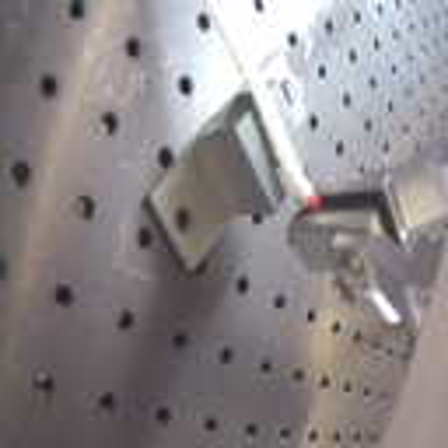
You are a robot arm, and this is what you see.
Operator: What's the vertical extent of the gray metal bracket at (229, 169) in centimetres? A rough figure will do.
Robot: 3 centimetres
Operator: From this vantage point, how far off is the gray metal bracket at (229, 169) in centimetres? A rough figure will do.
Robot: 14 centimetres
